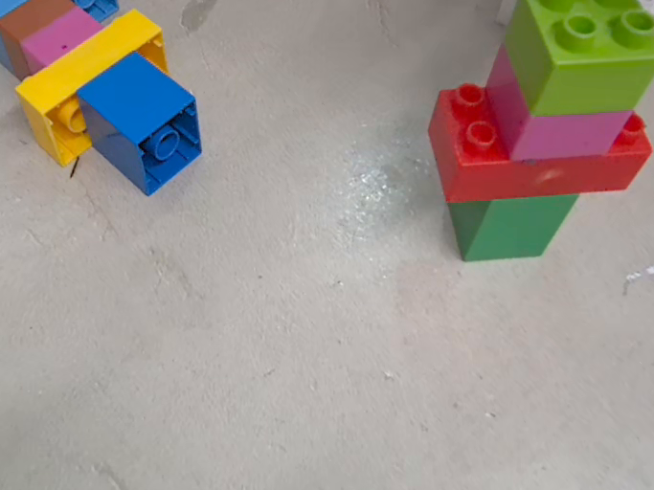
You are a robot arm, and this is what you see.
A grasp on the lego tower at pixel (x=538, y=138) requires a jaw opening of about 0.057 metres.
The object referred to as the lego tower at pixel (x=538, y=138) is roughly 0.095 metres long.
